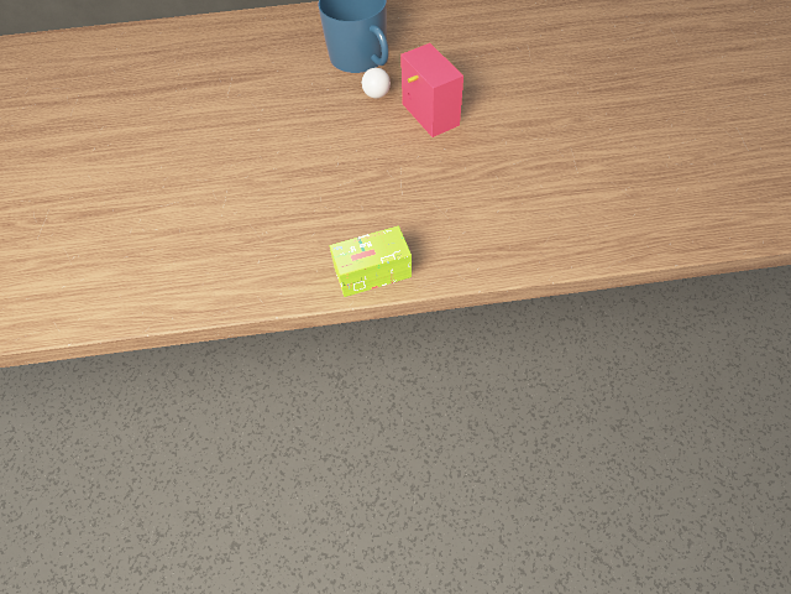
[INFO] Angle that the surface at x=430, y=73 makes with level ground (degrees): 1 deg
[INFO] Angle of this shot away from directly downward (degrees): 32 deg
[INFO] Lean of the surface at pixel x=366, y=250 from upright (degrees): 90 deg
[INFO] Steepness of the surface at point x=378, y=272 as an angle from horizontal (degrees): 90 deg
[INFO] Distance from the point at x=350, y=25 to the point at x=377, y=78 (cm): 7.9 centimetres
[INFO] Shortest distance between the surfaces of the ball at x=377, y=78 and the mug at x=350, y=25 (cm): 1.4 centimetres
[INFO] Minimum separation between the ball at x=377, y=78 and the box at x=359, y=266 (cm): 25.5 centimetres
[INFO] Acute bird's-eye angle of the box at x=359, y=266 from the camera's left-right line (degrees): 18 deg
